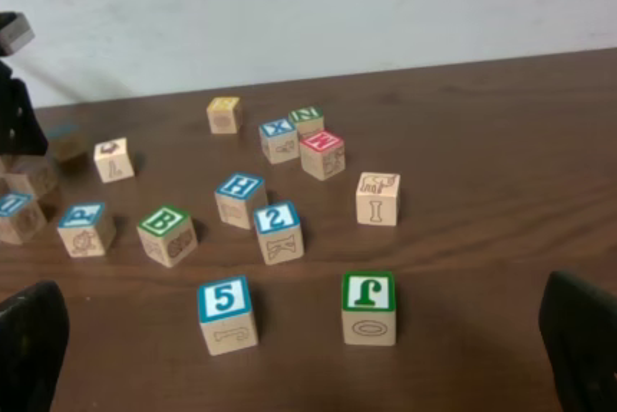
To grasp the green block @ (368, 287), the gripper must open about 0.03 m.
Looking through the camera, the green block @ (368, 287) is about 0.27 m away.
